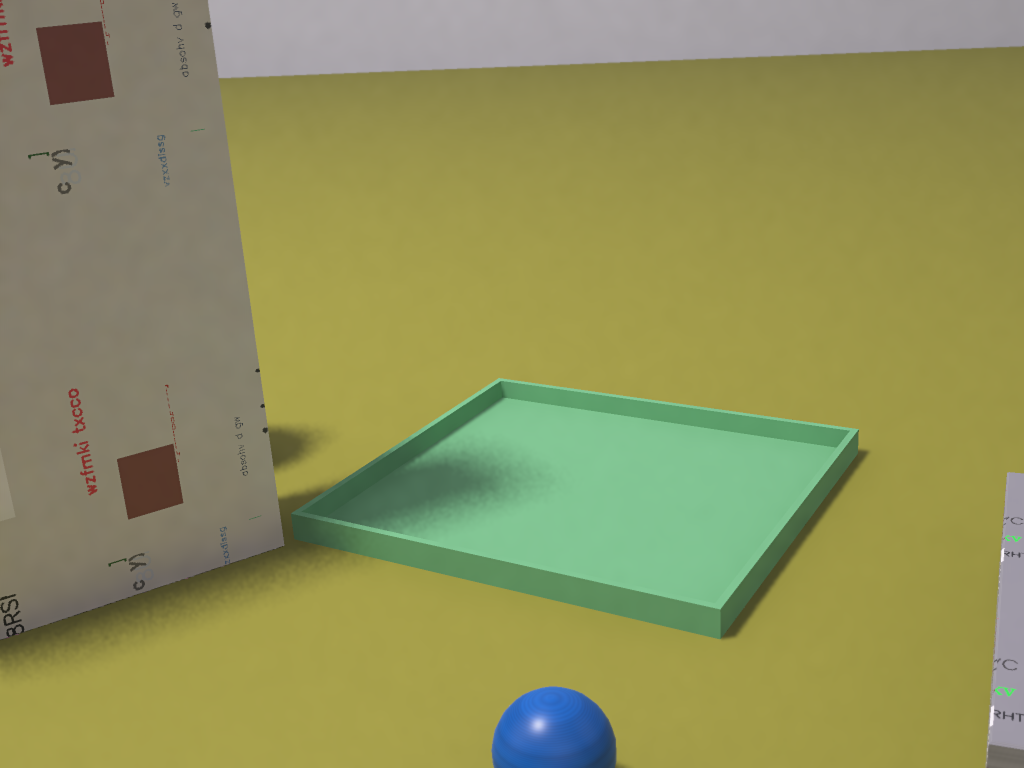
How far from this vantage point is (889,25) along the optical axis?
2.19 meters

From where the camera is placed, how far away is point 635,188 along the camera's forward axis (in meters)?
1.28

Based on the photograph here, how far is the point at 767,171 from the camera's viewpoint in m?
1.32

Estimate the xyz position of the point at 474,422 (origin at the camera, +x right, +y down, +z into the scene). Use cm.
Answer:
(-2.1, 2.2, 71.2)

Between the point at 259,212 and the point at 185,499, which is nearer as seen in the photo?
the point at 185,499

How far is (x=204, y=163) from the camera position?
1.711 feet

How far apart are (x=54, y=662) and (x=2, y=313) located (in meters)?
0.14

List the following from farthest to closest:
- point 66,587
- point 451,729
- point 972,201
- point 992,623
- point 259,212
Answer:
1. point 259,212
2. point 972,201
3. point 66,587
4. point 992,623
5. point 451,729

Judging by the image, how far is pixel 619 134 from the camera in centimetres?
158.5

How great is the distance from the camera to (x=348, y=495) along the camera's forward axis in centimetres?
62.5

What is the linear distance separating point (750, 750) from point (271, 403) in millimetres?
424

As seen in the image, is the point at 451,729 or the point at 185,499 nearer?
the point at 451,729

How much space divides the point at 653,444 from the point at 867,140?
89.9 centimetres

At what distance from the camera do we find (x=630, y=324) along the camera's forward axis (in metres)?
0.87

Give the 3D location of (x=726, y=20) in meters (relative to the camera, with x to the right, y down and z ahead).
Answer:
(0.379, -0.642, 2.238)

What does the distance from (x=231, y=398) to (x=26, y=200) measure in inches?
4.78

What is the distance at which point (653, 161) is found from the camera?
4.616ft

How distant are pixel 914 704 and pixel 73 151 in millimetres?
376

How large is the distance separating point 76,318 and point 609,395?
30.7 cm

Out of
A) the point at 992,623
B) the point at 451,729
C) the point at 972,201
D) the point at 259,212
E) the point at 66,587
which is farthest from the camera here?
the point at 259,212

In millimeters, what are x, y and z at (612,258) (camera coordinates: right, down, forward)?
(82, -102, 1034)

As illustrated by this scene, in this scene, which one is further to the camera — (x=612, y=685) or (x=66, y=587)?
(x=66, y=587)

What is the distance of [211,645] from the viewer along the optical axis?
1.685ft
